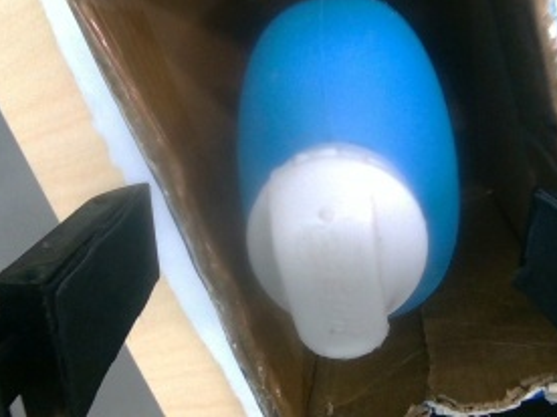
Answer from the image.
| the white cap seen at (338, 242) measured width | 3.0 centimeters |
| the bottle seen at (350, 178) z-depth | 7.4 centimeters |
